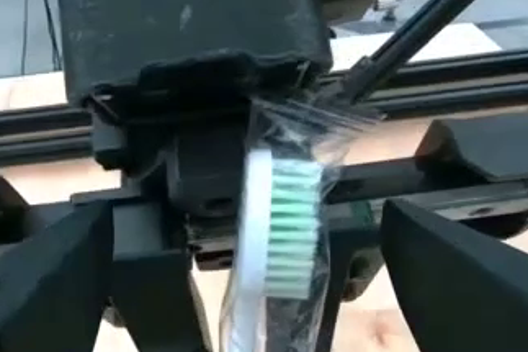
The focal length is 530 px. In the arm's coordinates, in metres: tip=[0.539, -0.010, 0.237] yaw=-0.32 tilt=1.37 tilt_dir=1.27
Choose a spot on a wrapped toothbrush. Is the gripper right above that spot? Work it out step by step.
Wrapped toothbrush: pixel (278, 254)
Spot straight below the gripper: (246, 217)
Offset right in the image ≈ 0.006 m
Offset up in the image ≈ -0.005 m
Image right, in the arm's axes = (cos(yaw), sin(yaw)) = (cos(-0.32), sin(-0.32)) = (0.949, -0.315)
Image up, in the arm's axes = (-sin(yaw), cos(yaw)) = (0.315, 0.949)
Move = offset right × image right + offset up × image up = 0.006 × (0.949, -0.315) + (-0.005) × (0.315, 0.949) = (0.004, -0.007) m
New position = tip + move = (0.539, -0.010) + (0.004, -0.007) = (0.543, -0.017) m
Distance to move = √(0.004² + (-0.007)²) = 0.008 m
Lined up (within 0.02 m)? 0.008 < 0.02, so yes
